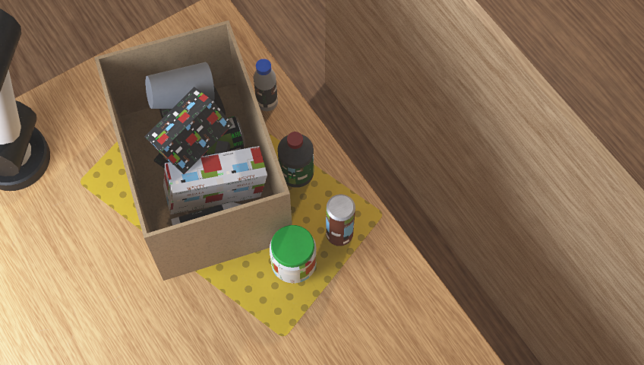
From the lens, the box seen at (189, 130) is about 1.68 metres away.
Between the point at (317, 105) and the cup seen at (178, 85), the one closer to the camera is the cup seen at (178, 85).
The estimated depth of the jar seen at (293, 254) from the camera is 1.74 metres.
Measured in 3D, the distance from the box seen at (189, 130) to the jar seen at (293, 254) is 0.29 metres.
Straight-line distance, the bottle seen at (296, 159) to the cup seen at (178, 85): 0.26 metres.
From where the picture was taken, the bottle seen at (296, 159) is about 1.81 metres away.
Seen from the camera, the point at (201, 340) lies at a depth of 1.77 metres.
